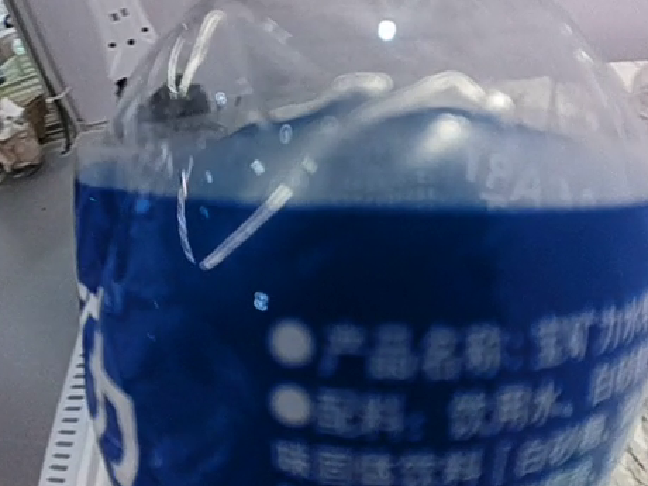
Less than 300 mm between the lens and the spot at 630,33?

No.

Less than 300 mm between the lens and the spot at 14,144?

No.

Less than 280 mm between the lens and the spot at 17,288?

No.

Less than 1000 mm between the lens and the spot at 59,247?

Yes.

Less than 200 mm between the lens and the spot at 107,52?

No.

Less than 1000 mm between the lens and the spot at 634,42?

Yes.

